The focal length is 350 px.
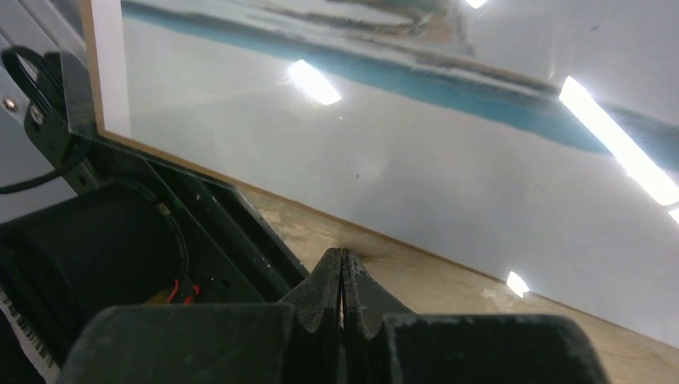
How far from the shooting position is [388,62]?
11.4 centimetres

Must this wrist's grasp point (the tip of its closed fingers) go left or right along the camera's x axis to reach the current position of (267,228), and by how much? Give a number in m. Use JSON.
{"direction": "left", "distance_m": 0.037}

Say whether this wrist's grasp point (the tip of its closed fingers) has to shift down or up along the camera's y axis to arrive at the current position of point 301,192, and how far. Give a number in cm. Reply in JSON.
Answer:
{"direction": "up", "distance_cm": 2.8}

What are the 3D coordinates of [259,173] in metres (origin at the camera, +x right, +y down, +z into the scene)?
(-0.038, -0.010, 0.153)

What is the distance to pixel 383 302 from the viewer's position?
0.09 m

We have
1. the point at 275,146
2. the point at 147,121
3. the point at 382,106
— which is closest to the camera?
the point at 382,106

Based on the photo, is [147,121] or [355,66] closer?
[355,66]

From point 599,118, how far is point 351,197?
8.5cm

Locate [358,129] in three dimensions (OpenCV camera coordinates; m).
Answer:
(0.005, -0.025, 0.127)

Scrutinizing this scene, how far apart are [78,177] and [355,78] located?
187 millimetres

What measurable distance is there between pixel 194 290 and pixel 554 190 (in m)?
0.19

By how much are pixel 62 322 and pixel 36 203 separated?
0.15m

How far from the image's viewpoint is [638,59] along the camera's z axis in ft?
0.29

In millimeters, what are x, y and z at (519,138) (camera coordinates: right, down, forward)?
(54, -18, 107)

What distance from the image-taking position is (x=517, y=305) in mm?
132

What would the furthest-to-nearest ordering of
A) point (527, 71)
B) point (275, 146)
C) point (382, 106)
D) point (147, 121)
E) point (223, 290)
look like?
point (223, 290)
point (147, 121)
point (275, 146)
point (382, 106)
point (527, 71)

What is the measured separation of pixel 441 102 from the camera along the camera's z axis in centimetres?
11.2

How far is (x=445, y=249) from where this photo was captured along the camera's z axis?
133 mm

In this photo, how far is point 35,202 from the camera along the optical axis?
24.3 cm

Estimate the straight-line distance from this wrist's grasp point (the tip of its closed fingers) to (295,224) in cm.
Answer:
2.8

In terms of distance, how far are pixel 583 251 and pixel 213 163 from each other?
150mm

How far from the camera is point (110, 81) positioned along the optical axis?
0.16 metres

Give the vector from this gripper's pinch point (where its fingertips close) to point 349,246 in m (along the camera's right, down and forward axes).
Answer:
(0.003, -0.005, 0.005)

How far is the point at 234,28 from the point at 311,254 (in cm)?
10.0

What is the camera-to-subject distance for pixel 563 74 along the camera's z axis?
97 millimetres

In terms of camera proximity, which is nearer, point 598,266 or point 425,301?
point 598,266

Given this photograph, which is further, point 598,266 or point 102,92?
point 102,92
